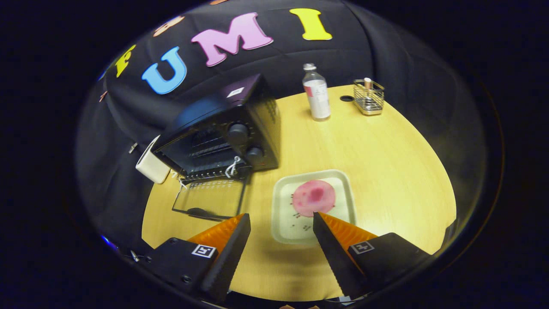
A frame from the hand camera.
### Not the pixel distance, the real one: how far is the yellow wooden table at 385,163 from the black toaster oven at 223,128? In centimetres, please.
Around 34.0 cm.

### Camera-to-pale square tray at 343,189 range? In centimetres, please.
Around 24.6 cm.

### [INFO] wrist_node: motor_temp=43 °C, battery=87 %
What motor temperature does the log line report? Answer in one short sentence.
The motor temperature is 43 °C.

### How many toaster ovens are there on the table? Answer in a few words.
Just one

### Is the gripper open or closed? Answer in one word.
Open

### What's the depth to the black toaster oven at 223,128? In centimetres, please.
Around 23.0 cm.

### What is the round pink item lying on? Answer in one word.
Tray

